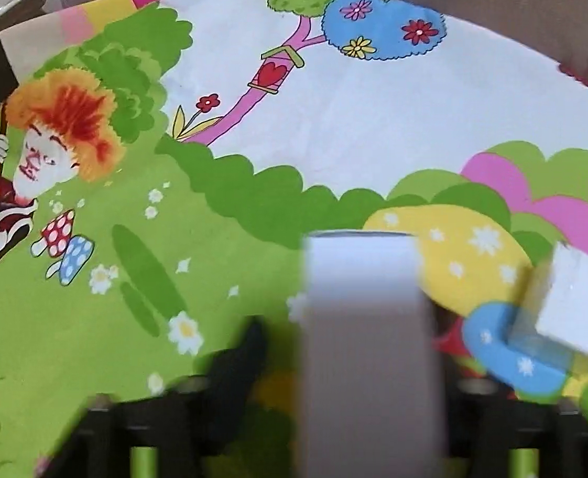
the point at x=387, y=185 depth - 0.164 m
the point at x=437, y=317 depth from viewpoint - 0.121 m
the point at x=455, y=192 z distance from camera - 0.150 m
the point at x=337, y=390 → the point at x=444, y=120 length - 0.158 m
farther item, the point at x=337, y=390 vs the point at x=444, y=120 - the point at x=444, y=120
the point at x=289, y=147 z distance from camera - 0.188 m
camera-to-point at x=475, y=174 distance - 0.149 m
line length the point at x=455, y=192 to the point at x=475, y=174 - 0.016 m
